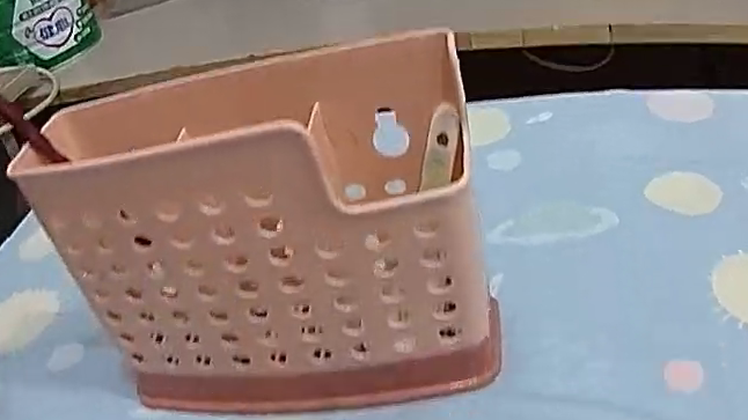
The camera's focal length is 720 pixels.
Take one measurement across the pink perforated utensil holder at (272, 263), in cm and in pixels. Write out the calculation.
Physical span ~ 16.1 cm
Opposite edges: (226, 68), (284, 412)
Span in pixels = sqrt((284 - 226)**2 + (412 - 68)**2) = 349 px
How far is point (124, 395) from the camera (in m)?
0.377
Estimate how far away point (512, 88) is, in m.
0.599
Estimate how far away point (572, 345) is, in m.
0.321
